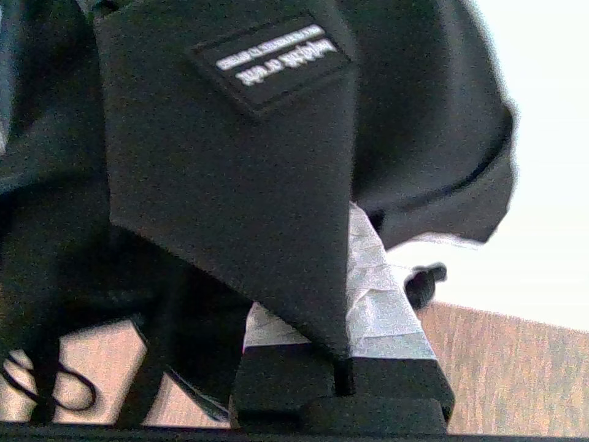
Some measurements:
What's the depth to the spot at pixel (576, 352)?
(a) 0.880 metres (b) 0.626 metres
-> b
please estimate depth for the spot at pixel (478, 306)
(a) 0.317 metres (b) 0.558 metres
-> b
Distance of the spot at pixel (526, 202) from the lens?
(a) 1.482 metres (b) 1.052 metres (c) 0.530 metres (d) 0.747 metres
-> c
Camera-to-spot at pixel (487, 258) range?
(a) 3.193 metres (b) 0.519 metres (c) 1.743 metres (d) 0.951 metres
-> b
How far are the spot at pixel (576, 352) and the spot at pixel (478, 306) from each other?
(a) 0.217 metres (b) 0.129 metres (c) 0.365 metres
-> a
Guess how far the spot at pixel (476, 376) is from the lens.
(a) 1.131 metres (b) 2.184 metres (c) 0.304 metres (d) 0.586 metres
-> d
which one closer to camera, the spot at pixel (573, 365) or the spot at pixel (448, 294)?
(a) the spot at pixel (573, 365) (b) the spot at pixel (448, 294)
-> b
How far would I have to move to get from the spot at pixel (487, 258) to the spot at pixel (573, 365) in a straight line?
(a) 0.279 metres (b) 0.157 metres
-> a
